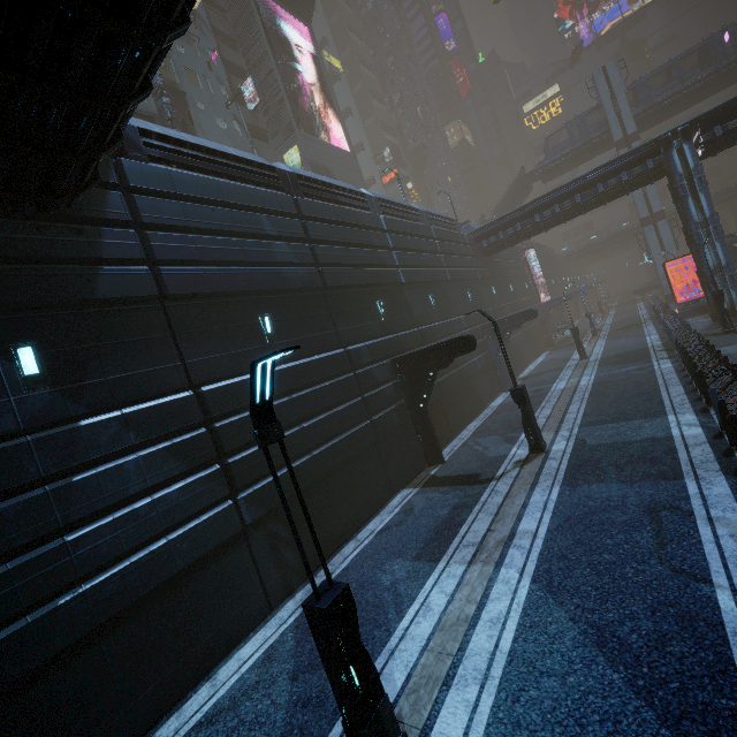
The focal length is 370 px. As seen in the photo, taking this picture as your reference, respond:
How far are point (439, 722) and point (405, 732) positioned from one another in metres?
0.58

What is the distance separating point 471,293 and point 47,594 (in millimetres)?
25300

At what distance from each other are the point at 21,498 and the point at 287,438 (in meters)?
5.68

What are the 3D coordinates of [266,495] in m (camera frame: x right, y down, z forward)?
(-2.69, 3.35, 9.71)

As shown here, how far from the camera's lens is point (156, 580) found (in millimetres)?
7367

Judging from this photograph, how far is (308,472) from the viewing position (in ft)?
35.9

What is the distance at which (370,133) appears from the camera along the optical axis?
62.8 metres

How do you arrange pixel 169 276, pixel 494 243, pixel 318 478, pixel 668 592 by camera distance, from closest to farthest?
pixel 668 592 < pixel 169 276 < pixel 318 478 < pixel 494 243

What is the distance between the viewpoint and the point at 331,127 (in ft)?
137

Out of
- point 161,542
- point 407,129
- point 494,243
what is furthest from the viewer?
point 407,129

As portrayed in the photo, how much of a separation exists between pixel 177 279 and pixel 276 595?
27.8 feet

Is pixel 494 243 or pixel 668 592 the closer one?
pixel 668 592

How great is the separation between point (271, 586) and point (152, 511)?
3.72 m

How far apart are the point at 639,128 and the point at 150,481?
5830 cm

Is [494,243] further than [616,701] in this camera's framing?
Yes

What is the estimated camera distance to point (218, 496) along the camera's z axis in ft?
28.7

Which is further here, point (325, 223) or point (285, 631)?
point (325, 223)

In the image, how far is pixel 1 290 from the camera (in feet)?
21.9

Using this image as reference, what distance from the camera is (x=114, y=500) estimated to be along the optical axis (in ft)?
23.6

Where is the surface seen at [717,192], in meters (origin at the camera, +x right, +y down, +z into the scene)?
(53.08, -26.67, 55.97)

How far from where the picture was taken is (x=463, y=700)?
5.45 metres

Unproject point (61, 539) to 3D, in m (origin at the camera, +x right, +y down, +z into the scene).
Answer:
(-5.41, 3.02, 6.50)

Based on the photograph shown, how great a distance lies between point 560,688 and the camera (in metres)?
5.16
